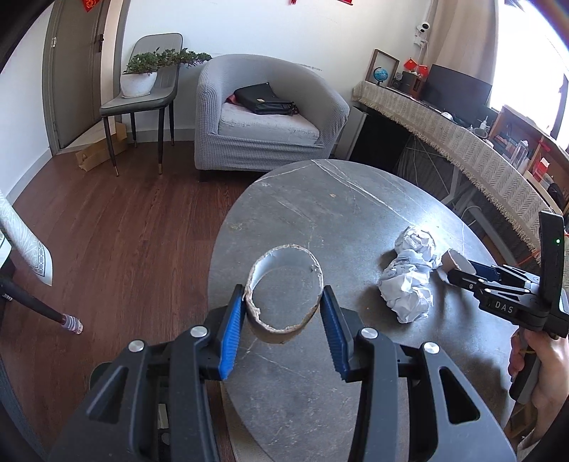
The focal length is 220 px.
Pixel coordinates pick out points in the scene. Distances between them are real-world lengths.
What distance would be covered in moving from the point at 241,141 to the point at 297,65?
28.75 inches

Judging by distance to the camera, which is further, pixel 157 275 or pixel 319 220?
pixel 157 275

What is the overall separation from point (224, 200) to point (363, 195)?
82.9 cm

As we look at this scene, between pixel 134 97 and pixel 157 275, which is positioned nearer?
pixel 157 275

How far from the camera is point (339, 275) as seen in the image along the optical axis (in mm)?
179

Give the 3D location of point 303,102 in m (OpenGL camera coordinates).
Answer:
(0.116, 0.734, -1.040)

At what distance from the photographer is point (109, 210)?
799 mm

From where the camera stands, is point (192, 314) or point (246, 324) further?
point (192, 314)

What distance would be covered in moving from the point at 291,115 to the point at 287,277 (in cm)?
110.8

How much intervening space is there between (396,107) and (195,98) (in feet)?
4.211

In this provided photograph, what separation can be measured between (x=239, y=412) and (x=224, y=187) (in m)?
1.081

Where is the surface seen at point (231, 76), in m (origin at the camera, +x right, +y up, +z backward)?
(-0.288, 0.899, -0.969)

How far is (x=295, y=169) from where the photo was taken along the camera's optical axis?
0.942ft

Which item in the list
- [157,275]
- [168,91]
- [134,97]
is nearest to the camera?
[157,275]

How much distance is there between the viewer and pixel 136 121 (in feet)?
3.726

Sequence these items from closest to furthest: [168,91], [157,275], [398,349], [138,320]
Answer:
[398,349] < [138,320] < [157,275] < [168,91]

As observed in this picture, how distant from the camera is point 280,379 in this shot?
0.366 feet

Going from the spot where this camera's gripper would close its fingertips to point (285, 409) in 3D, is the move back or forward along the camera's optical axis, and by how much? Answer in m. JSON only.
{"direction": "back", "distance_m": 0.033}

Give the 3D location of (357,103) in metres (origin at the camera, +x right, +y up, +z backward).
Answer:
(0.573, 0.999, -1.371)

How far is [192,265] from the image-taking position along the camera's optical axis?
2.400ft

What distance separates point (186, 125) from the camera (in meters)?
1.298

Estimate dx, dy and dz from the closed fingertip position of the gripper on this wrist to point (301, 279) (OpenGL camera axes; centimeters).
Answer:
(1.5, 0.0, -3.7)

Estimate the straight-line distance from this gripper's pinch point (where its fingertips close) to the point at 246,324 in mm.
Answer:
33

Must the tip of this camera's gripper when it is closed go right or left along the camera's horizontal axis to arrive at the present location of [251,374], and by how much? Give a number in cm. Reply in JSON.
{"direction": "left", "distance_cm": 1.8}

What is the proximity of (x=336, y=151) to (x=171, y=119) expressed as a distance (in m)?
1.252

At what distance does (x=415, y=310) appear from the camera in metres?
0.141

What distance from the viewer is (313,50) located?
1070mm
